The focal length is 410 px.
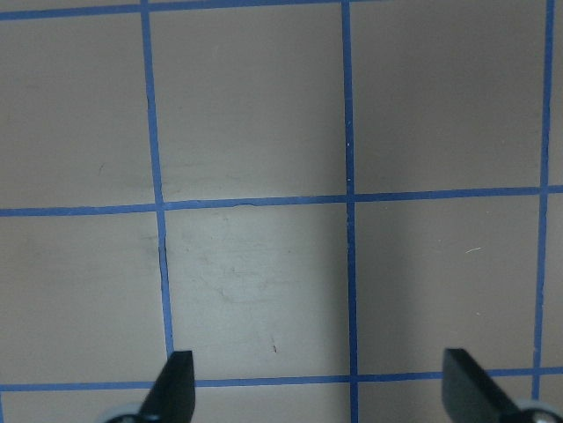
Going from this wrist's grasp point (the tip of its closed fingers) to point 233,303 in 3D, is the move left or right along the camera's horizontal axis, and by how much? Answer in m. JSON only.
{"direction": "left", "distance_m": 0.079}

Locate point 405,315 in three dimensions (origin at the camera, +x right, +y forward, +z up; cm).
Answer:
(15.5, 52.8, -13.5)

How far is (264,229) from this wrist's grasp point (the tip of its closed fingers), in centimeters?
36.1

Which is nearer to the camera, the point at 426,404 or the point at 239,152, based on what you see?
the point at 239,152

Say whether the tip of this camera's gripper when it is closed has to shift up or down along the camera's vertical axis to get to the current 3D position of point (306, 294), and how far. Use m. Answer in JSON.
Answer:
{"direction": "down", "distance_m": 0.050}

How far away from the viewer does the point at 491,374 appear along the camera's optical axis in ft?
1.758

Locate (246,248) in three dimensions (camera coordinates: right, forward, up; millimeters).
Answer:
(-49, 521, -49)

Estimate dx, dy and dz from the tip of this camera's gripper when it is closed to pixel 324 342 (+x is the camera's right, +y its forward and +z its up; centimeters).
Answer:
(3.9, 37.4, -11.4)

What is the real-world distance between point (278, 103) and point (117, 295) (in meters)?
0.322

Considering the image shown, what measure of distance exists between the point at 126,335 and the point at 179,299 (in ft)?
0.285

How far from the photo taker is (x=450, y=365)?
0.451ft

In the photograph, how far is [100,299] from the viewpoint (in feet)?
1.741

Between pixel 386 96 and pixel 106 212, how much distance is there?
0.380 meters

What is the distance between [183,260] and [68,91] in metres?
0.252

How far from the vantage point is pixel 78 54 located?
0.495 metres

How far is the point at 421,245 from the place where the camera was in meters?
0.517

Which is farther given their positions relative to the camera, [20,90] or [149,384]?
[149,384]

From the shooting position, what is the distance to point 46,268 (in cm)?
52.7

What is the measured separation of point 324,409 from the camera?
545mm

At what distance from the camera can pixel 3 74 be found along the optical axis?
49.9 centimetres

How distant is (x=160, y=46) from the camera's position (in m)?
0.493

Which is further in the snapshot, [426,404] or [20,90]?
[426,404]

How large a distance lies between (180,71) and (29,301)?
358mm

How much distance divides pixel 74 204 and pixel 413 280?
444 millimetres

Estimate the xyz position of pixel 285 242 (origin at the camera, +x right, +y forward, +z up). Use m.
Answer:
(0.000, 0.519, -0.041)
